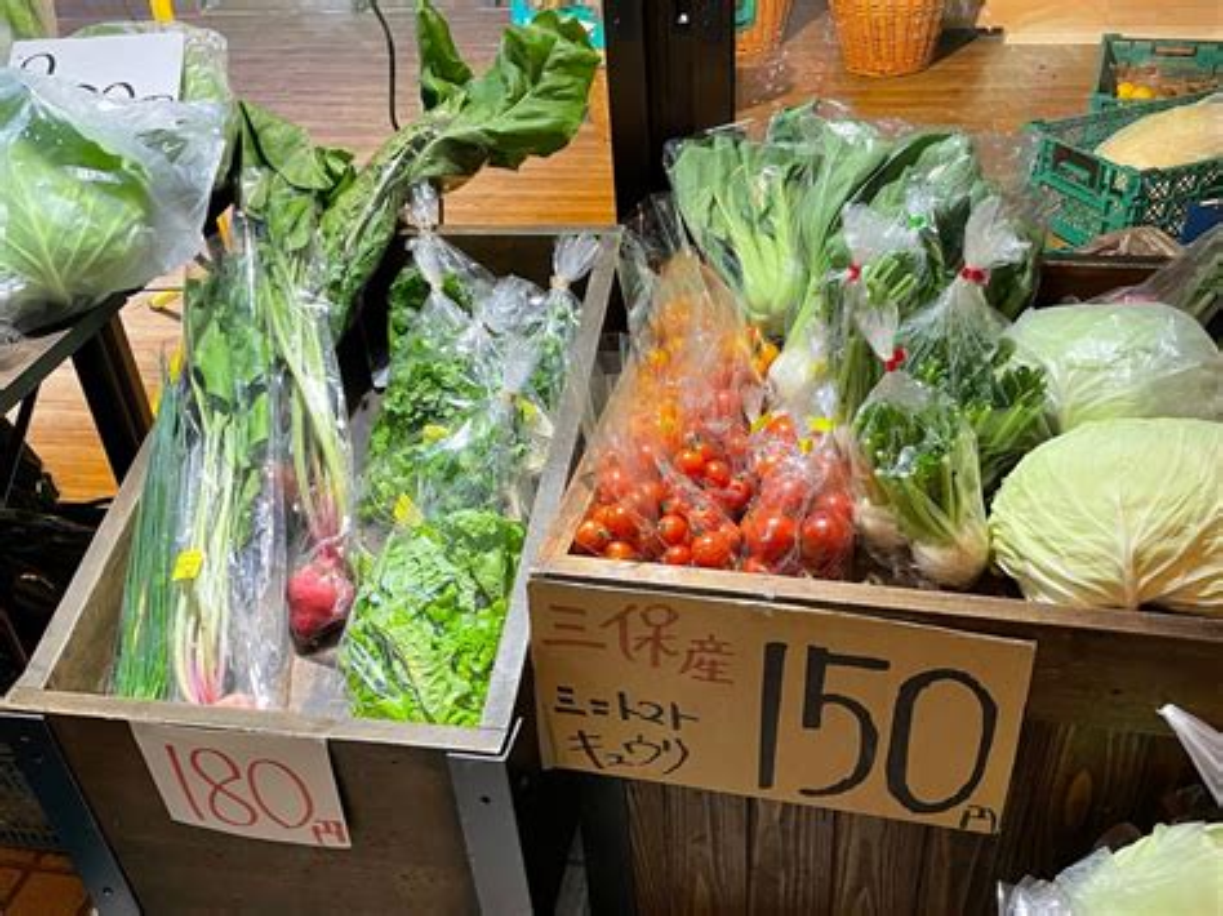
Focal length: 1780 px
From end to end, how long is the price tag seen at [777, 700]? ~1.3 feet
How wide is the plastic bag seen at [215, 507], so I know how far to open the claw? ~0.4 feet
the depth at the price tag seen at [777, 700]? ~4.6 feet
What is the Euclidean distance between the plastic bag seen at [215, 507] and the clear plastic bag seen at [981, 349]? ~2.3 feet
